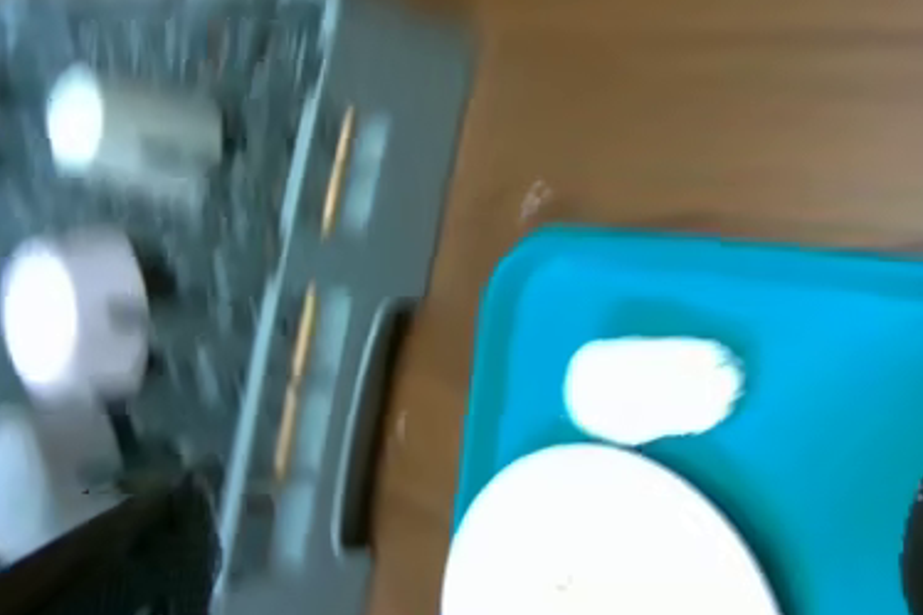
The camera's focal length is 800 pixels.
Looking at the picture, what's the actual width of the small white cup at column 72, row 302 (inches)?
4 inches.

